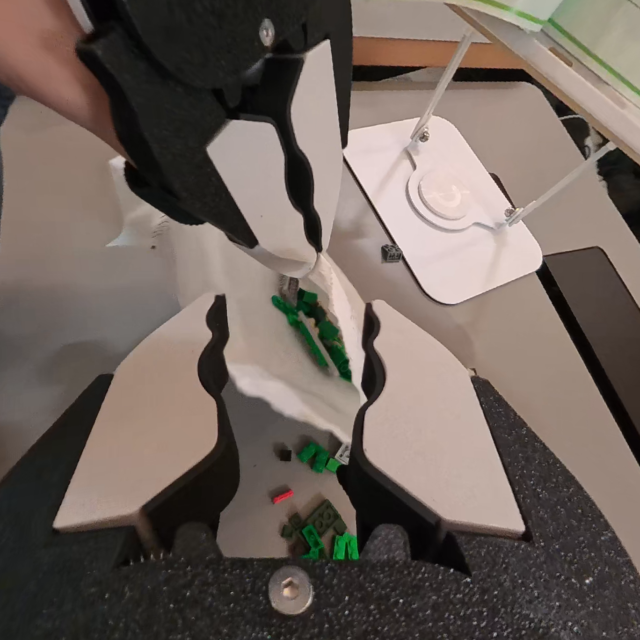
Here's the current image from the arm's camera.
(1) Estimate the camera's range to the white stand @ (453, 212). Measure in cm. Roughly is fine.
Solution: 42
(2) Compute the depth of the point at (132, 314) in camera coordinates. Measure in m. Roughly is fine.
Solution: 0.29
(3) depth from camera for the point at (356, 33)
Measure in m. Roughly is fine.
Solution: 0.43
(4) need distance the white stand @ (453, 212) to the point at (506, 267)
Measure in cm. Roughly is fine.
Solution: 8
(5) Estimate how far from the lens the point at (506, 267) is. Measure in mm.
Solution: 419
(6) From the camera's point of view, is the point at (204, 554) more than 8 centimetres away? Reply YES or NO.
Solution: NO.
